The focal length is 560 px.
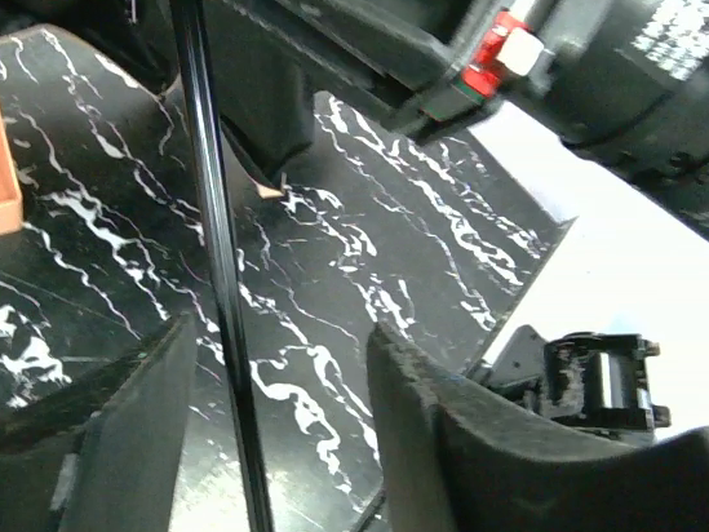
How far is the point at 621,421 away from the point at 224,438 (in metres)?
0.263

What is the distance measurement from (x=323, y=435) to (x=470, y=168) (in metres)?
0.340

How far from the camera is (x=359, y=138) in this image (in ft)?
1.838

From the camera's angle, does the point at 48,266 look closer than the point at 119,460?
No

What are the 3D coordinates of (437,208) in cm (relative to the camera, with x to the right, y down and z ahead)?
(8.1, -5.8, 57.6)

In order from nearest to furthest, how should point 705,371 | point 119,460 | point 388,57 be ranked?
point 119,460 → point 388,57 → point 705,371

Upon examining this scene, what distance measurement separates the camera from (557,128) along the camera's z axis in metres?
0.174

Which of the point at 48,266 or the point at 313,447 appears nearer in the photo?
the point at 48,266

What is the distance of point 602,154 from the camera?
0.572 ft

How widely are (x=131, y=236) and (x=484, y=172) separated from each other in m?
0.392

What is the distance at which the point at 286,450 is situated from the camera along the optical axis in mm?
406

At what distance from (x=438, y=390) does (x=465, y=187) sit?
0.529 meters

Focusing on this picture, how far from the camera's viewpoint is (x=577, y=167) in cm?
64.2

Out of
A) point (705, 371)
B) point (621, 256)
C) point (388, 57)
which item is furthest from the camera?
point (621, 256)

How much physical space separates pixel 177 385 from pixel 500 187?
21.77 inches

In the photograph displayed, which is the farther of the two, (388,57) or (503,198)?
(503,198)

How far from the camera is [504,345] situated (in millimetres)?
546

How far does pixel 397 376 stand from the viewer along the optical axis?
114 millimetres

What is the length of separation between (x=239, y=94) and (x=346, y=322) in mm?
217

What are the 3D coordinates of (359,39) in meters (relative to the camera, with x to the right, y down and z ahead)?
(0.001, -0.055, 0.137)

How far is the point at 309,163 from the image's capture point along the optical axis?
20.39 inches

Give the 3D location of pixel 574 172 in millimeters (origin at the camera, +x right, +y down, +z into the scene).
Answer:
(240, -104, 648)

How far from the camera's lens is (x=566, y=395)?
403 mm
